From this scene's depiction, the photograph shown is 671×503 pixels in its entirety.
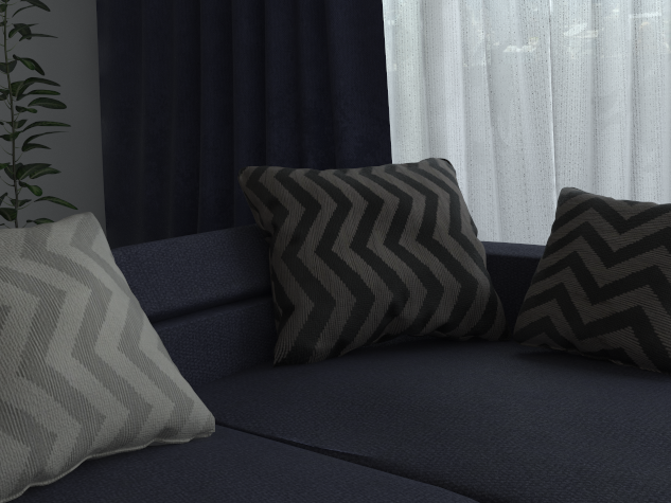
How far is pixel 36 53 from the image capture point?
393 cm

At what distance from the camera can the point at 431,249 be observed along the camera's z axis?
2.21 metres

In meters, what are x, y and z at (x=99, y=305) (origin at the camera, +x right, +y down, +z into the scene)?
(-0.40, 0.09, 1.60)

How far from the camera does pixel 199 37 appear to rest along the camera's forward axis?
3.79 meters

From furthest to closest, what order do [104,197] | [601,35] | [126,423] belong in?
1. [104,197]
2. [601,35]
3. [126,423]

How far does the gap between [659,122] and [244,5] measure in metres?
1.62

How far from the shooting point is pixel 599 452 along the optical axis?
1530mm

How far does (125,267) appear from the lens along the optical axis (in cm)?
197

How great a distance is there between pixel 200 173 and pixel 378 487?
2.46 meters

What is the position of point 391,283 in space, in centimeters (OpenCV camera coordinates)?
(13, 7, 214)

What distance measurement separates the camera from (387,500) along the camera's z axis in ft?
4.69

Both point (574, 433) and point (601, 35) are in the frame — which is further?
point (601, 35)

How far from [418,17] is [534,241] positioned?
87 cm

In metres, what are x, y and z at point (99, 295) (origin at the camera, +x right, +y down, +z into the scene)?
(-0.40, 0.07, 1.61)

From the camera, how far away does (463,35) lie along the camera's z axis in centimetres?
303

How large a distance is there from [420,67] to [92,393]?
2.03 metres

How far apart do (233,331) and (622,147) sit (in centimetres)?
137

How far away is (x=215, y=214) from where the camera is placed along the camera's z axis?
3800 millimetres

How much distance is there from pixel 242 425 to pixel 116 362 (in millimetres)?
319

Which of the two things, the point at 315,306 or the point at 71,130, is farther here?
the point at 71,130

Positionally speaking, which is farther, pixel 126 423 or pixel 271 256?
pixel 271 256

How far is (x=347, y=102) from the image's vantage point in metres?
3.30

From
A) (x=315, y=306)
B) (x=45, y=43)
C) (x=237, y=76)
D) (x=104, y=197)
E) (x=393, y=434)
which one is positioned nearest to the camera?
(x=393, y=434)
